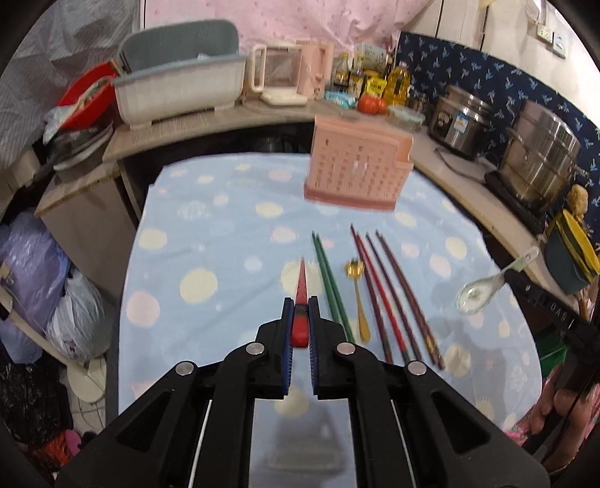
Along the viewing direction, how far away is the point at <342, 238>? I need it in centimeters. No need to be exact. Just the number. 36
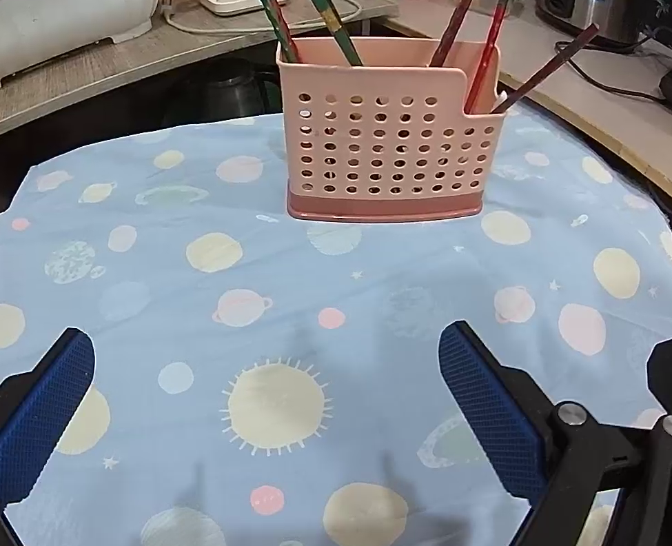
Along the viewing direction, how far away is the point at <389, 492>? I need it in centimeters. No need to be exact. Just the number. 23
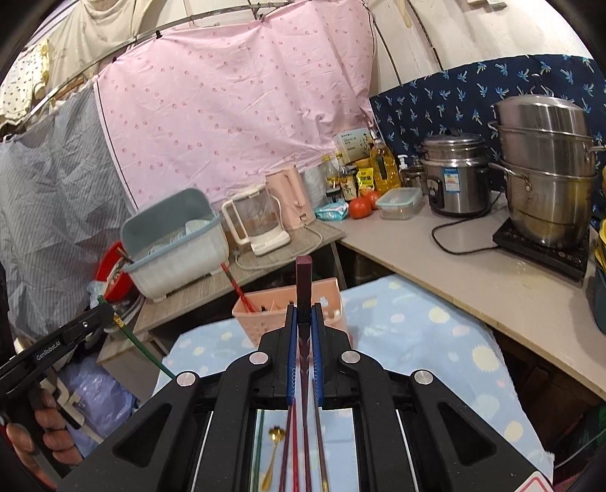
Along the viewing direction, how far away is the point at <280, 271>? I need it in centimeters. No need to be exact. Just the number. 90
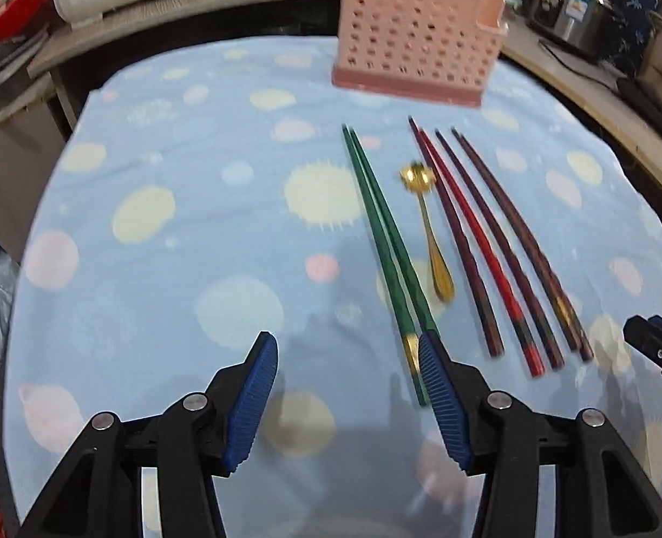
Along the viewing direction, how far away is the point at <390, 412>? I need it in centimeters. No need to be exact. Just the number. 16
